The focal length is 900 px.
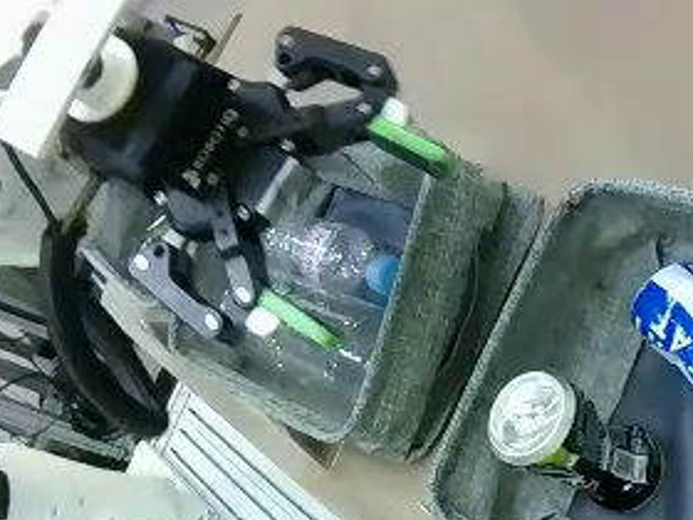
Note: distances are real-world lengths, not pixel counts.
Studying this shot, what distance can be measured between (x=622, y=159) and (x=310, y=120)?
28.6 cm

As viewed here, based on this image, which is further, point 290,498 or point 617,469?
point 290,498

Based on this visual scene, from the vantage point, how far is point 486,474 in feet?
1.69

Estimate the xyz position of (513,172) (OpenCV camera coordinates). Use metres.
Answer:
(0.129, -0.070, 0.687)

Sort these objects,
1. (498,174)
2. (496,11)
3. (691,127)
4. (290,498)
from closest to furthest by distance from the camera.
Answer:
(691,127) → (498,174) → (496,11) → (290,498)

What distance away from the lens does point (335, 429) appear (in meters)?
0.61

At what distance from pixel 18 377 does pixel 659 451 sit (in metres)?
2.43

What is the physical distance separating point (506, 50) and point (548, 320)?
1.045 feet

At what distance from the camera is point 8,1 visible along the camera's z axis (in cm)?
44.4

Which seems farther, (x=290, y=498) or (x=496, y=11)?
(x=290, y=498)

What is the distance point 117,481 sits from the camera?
1.09m

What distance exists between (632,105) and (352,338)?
0.30m

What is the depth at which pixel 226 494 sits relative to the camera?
1042 mm

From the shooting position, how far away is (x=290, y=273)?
833mm

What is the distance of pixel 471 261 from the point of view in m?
0.61

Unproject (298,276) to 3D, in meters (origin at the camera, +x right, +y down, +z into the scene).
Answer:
(-0.045, 0.014, 0.820)

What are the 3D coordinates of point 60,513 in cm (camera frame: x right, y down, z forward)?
(-35.3, 29.7, 101.3)

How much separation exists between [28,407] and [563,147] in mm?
2243

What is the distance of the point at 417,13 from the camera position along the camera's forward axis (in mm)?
886

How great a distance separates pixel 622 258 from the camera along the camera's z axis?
21.22 inches

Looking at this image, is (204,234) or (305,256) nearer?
(204,234)

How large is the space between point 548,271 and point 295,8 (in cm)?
70.3

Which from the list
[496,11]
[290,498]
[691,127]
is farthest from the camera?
[290,498]
